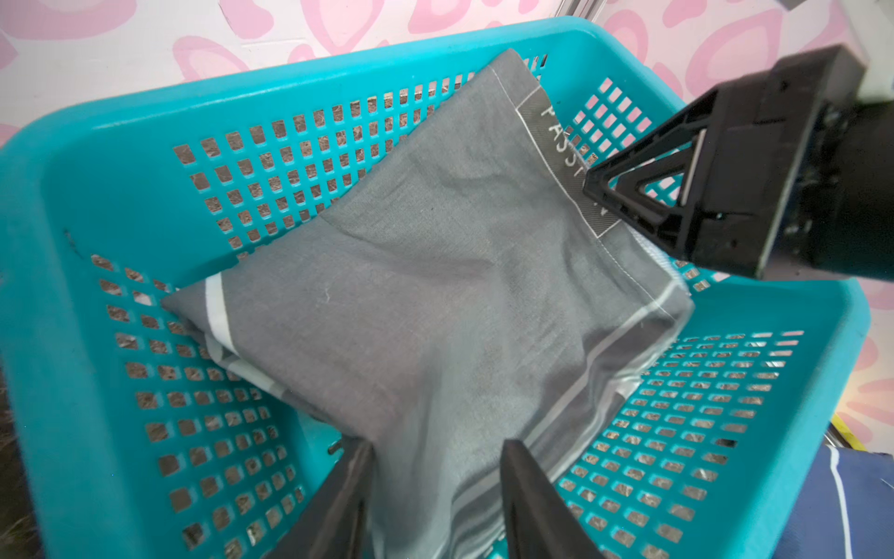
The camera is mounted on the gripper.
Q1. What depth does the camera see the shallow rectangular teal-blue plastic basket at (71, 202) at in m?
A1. Somewhere near 0.115 m.

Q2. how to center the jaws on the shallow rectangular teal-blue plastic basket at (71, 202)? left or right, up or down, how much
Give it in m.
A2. Approximately 0.135 m left and 0.059 m up.

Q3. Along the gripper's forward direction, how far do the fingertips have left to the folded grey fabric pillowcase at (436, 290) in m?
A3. 0.101 m.

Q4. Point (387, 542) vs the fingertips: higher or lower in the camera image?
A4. Point (387, 542) is lower in the camera image.

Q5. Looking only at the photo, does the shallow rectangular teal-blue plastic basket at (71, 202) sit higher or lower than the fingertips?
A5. In the photo, the shallow rectangular teal-blue plastic basket at (71, 202) appears higher than the fingertips.

